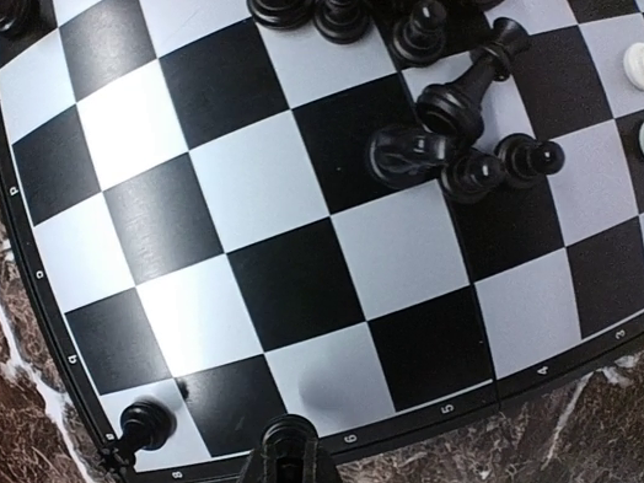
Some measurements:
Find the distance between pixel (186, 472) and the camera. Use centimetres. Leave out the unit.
12.7
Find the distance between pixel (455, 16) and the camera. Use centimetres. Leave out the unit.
10.7
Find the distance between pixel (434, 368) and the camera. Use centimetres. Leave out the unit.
11.9
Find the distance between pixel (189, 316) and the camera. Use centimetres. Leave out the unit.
12.0
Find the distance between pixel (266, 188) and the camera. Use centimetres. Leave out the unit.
11.6
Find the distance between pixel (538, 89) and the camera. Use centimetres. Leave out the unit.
10.9
